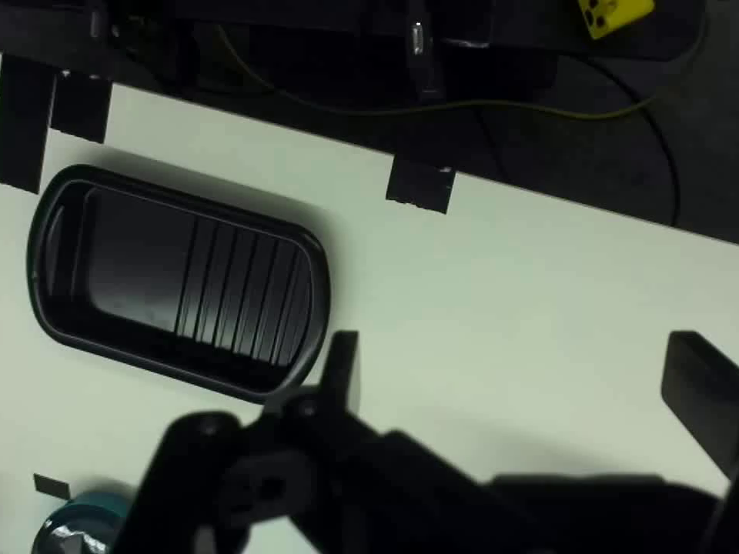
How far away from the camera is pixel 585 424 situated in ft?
1.483

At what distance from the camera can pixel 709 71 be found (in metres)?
1.051

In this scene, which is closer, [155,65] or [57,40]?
[155,65]

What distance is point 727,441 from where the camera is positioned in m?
0.124

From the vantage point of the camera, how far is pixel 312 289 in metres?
0.442

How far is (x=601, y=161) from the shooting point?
3.659ft

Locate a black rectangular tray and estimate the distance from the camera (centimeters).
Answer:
[174,280], 49.2 centimeters

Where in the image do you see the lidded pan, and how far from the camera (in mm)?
(101, 504), 521 mm

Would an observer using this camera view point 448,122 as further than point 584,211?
Yes

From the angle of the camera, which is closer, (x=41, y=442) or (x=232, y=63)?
(x=41, y=442)

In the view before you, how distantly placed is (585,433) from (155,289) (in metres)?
0.382

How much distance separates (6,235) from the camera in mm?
517

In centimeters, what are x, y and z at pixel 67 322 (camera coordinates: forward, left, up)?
(49.6, 25.7, -3.9)

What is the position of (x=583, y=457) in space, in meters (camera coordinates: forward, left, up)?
(0.457, -0.176, -0.149)

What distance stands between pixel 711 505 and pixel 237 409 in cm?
45.9

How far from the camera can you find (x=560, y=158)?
1127 mm

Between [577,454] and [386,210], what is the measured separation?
0.837 ft

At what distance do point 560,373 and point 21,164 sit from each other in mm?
489

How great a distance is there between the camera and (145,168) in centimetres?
48.4
